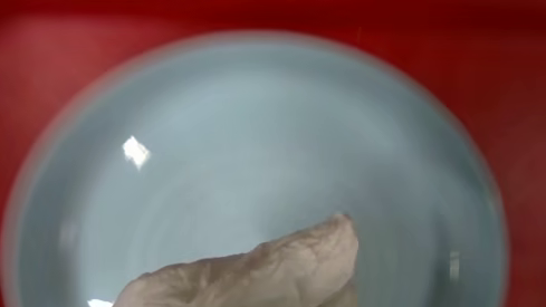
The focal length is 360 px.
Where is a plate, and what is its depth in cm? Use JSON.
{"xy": [255, 132], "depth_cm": 12.9}
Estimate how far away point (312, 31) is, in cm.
12.4
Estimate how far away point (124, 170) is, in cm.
13.1
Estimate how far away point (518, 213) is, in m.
0.148
